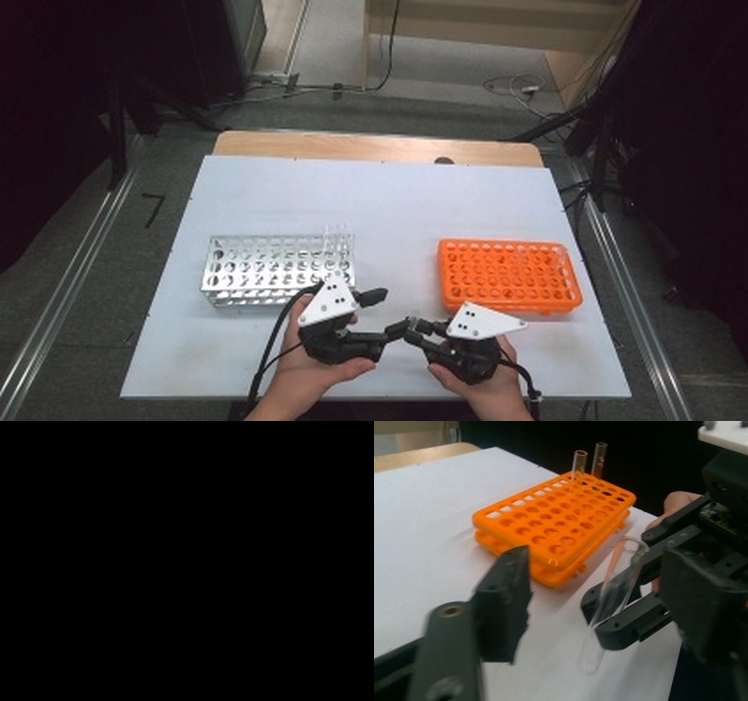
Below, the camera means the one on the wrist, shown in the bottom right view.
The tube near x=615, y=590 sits 0.131 m from the camera.
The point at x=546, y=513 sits 0.316 m from the camera.
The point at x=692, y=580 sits 0.078 m from the camera.
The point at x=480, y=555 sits 0.309 m from the camera.
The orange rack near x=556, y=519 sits 0.309 m from the camera.
